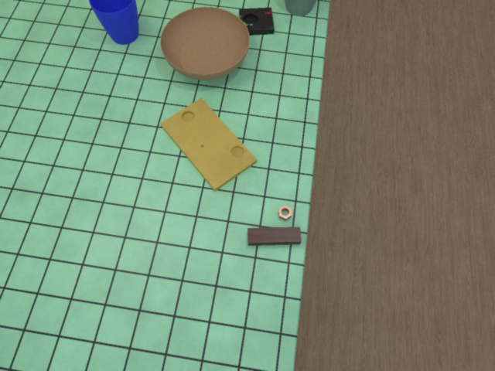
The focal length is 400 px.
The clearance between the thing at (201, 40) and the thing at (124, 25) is 5.7 cm.
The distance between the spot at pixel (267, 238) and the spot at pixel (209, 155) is 16.8 cm.
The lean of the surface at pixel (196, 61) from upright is 90 deg.
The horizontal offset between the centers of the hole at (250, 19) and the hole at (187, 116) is 24.8 cm.
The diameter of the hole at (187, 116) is 2.3 cm.
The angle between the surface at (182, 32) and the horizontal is 48 deg.
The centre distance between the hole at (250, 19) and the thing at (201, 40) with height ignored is 11.9 cm.
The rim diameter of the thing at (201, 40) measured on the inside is 15.5 cm.
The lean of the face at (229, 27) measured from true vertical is 37 deg.
